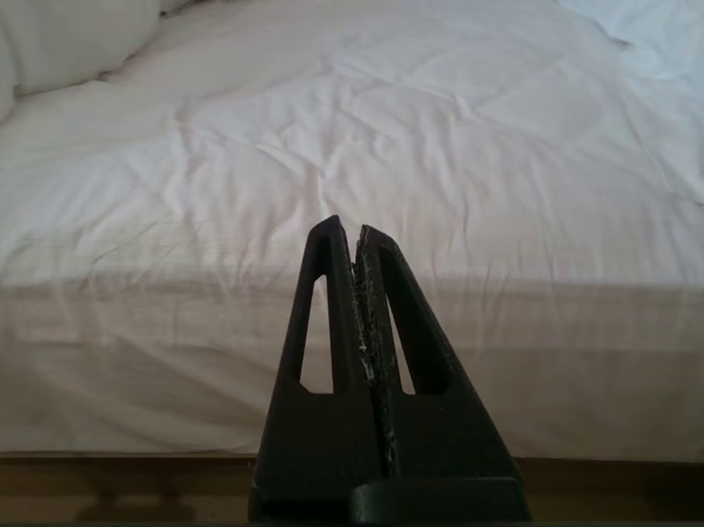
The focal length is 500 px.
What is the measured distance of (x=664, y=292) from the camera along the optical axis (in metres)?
0.417

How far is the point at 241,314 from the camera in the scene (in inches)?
16.42

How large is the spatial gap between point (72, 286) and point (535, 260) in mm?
385

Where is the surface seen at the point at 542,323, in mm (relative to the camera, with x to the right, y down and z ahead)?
(155, 49, 424)

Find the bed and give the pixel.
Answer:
(207, 370)

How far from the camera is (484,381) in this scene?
45.0 cm

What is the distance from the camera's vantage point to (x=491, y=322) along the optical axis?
1.376ft

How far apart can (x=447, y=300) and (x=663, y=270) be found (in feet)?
0.570

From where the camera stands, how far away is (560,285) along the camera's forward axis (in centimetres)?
41.3

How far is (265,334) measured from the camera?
0.423m

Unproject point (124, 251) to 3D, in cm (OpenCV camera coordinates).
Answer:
(-19.4, -1.0, 41.4)

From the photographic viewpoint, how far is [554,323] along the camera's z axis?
425 mm

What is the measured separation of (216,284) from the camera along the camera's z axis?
1.345 feet
